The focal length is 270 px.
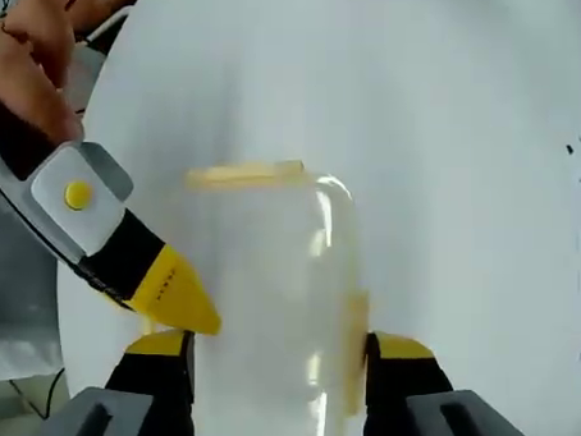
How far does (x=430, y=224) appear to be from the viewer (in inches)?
7.08

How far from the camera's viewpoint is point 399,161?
7.57 inches

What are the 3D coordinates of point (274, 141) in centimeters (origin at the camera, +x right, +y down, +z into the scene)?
(-1.3, -6.2, 21.4)

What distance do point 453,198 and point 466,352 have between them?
11.9 cm

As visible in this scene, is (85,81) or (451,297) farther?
(85,81)

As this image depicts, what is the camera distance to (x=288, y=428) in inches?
6.66

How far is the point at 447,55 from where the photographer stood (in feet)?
0.655

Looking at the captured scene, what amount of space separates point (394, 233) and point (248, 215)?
0.110 metres

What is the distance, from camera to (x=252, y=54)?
0.238 m

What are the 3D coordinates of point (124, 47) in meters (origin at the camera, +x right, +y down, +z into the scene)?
(-0.249, -0.263, 0.297)

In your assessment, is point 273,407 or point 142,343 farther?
point 273,407

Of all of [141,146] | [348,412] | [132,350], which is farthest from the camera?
[141,146]

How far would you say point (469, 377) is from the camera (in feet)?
0.493

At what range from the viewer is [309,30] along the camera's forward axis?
23.2 cm

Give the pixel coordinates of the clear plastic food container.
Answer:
(264, 288)

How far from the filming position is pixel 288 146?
21.0 centimetres

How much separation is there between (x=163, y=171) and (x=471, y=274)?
0.275m

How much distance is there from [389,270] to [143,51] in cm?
39.1
